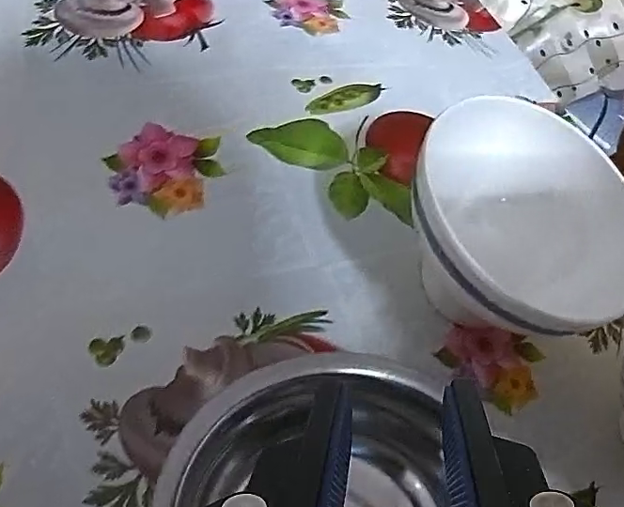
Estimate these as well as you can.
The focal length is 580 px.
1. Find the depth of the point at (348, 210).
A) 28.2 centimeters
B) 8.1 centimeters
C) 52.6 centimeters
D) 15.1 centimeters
A)
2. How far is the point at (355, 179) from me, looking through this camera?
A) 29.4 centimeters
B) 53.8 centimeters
A)
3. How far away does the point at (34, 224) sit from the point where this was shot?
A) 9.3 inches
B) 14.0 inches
A)
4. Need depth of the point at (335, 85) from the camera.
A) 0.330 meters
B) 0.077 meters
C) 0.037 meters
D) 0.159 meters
A)
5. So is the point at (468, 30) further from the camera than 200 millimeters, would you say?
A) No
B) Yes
B)
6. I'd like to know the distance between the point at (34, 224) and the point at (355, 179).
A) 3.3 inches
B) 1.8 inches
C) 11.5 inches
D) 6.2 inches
D)
